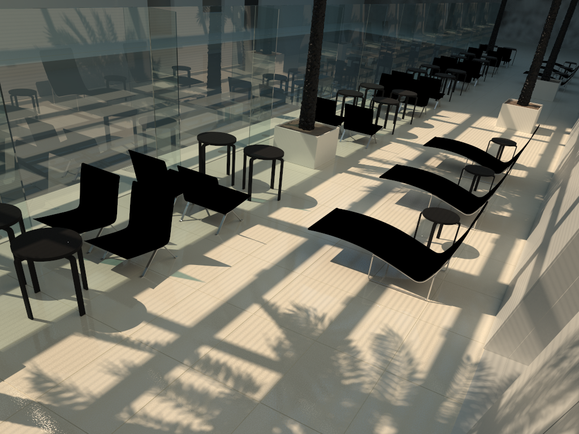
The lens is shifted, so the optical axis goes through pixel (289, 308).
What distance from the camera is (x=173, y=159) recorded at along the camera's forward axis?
8248mm

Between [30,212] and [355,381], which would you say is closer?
[355,381]

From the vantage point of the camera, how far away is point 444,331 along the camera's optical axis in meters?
5.82

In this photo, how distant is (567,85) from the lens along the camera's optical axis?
21265mm

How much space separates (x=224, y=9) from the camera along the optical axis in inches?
336

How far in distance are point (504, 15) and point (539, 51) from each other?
30.6 metres

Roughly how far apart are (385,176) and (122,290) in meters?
5.11

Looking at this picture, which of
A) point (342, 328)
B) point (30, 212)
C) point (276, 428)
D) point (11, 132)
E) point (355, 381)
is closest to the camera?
point (276, 428)

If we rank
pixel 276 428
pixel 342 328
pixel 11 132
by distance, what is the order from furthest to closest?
pixel 11 132
pixel 342 328
pixel 276 428

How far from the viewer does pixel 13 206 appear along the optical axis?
570cm

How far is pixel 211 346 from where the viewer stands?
5.19 m

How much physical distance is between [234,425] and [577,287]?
11.6 feet

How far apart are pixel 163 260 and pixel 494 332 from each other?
4.18 m

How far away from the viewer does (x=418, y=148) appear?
1187 cm

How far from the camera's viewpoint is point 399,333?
5.70 meters

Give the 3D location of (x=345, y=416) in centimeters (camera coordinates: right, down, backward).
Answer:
(52, 100, -457)

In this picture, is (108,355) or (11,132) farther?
(11,132)

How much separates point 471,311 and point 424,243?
1.79m

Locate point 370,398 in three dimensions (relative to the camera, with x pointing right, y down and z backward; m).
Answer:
(0.79, 0.87, -4.78)

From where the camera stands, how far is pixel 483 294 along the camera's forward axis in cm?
659

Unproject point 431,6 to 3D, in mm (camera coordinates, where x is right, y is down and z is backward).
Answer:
(5082, -10805, -17616)

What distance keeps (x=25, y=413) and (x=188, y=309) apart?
6.66ft

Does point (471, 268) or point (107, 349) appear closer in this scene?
point (107, 349)
